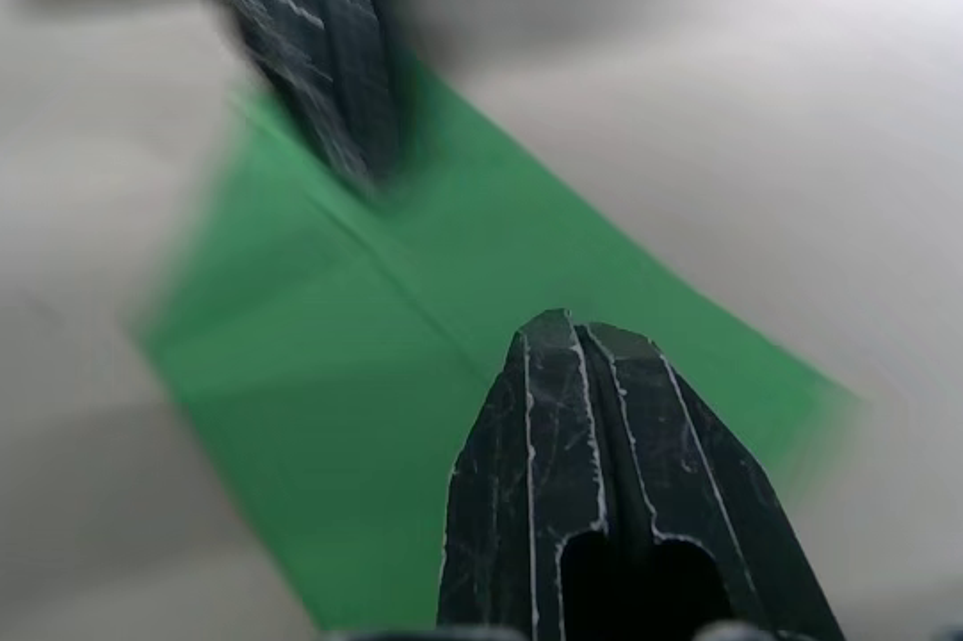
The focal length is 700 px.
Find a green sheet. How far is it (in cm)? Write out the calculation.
Pixel: (287, 367)
Edge pixels: (289, 579), (581, 202)
Span in the image = √((581 - 289)² + (579 - 202)²) = 477 px
Real span ≈ 7.7 cm
Distance = focal length · real span / span in the image = 700 · 7.7 / 477 = 11.3 cm
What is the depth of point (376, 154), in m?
0.114
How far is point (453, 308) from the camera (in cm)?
11.7
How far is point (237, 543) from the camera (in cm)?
9.2
